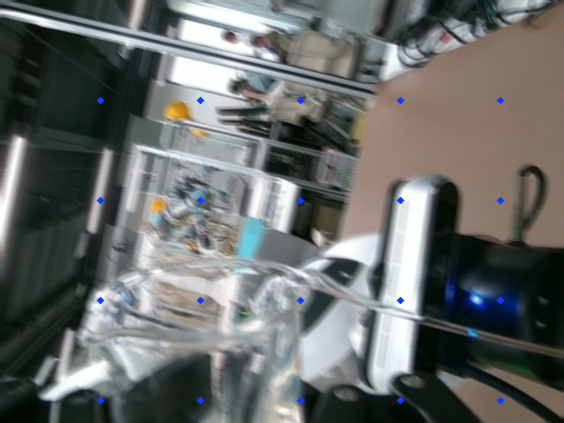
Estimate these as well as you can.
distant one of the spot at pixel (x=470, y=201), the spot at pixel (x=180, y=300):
the spot at pixel (x=470, y=201)
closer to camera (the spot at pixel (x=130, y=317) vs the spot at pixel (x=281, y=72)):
the spot at pixel (x=130, y=317)
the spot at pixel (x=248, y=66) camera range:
124.5 cm
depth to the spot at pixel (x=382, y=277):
21.2 cm
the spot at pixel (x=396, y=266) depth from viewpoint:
20.6 cm
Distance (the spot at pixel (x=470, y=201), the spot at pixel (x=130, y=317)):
68.1 cm
